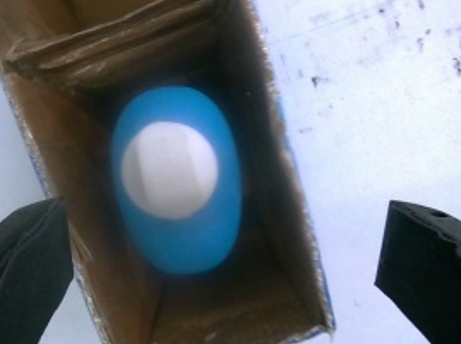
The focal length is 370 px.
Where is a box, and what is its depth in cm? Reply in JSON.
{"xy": [91, 41], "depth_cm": 17.1}
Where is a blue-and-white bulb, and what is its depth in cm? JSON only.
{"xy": [175, 163], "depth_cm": 12.0}
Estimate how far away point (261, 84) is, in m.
0.152
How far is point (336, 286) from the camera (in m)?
0.326
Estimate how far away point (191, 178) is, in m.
0.122
